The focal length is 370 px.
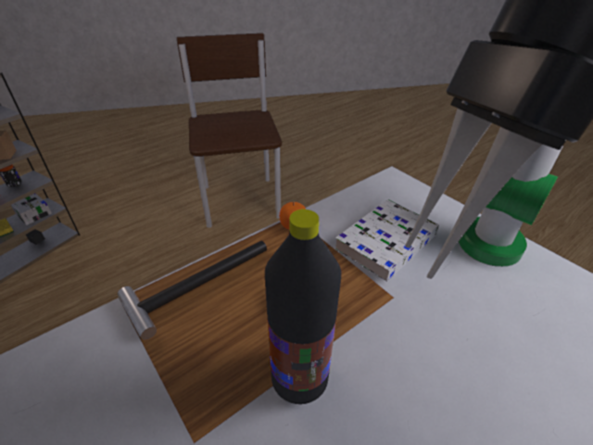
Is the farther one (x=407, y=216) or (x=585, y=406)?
(x=407, y=216)

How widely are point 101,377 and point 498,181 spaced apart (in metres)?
0.602

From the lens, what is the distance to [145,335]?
0.611 m

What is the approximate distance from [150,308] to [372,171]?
2.017 meters

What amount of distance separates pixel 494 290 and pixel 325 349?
1.362 feet

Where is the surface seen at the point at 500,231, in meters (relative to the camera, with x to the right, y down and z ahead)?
(0.401, 0.017, 0.731)

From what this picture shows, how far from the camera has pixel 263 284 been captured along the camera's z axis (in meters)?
0.714

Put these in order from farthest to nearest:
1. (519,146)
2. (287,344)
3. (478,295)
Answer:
(478,295), (287,344), (519,146)

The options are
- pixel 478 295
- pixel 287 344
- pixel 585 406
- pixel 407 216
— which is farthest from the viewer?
pixel 407 216

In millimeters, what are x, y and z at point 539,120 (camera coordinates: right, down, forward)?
(123, -51, 189)

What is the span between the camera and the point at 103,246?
188.6 cm

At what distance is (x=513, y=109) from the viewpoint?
0.645 feet

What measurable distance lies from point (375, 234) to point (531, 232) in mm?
1636

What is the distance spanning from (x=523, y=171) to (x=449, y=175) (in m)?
0.485

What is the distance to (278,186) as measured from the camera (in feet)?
6.356

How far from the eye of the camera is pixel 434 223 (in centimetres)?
81.1

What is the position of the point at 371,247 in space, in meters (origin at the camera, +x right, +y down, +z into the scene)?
(0.151, 0.050, 0.753)

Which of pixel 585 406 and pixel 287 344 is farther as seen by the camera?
pixel 585 406

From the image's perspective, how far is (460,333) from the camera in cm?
63.5

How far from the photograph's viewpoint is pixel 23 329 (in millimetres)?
1506

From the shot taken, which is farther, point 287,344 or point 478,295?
point 478,295

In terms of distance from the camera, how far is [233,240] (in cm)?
192.7

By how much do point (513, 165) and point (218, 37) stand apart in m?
1.860
